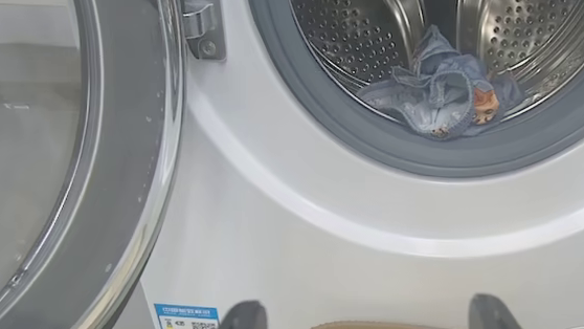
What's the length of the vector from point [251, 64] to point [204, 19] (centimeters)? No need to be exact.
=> 5 cm
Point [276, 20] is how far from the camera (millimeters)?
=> 401 mm
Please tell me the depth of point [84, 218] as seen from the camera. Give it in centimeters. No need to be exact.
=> 28 cm
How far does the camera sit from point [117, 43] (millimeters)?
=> 279 mm
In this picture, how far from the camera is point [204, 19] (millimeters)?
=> 397 mm
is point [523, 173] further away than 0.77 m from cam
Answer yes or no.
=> no
